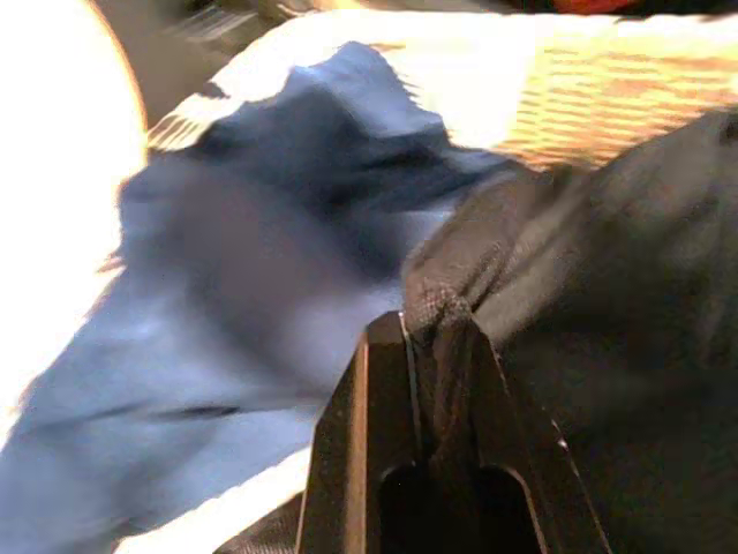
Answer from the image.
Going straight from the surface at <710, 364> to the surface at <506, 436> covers 5.2 inches.
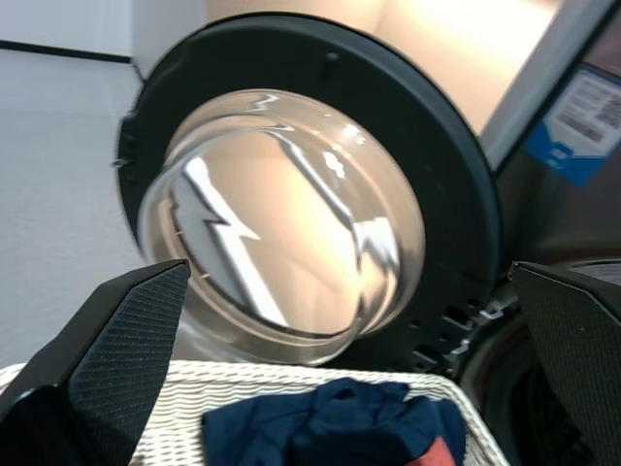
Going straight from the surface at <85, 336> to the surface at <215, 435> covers 11.0 inches.
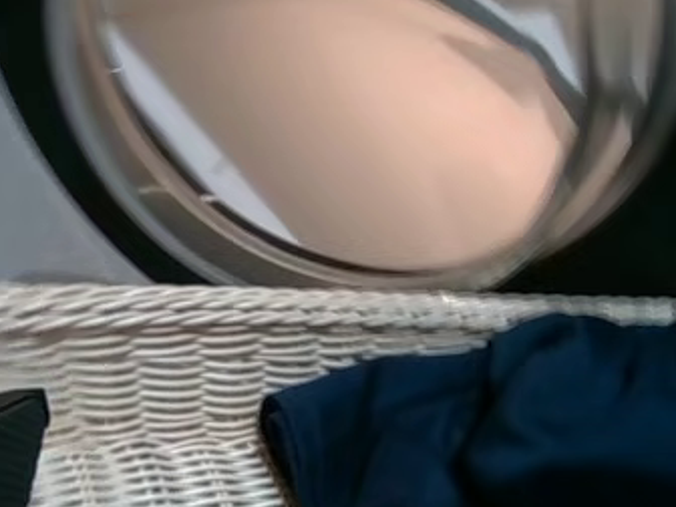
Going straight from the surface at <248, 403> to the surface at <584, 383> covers 5.4 inches.
